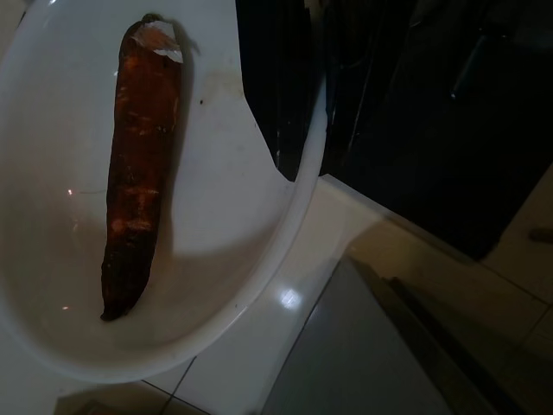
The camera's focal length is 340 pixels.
pixel 371,263 depth estimate - 73.2 centimetres.
depth at pixel 513,305 - 79.1 centimetres.
pixel 284,352 range from camera - 77.3 centimetres.
depth reading for pixel 338,229 - 71.1 centimetres.
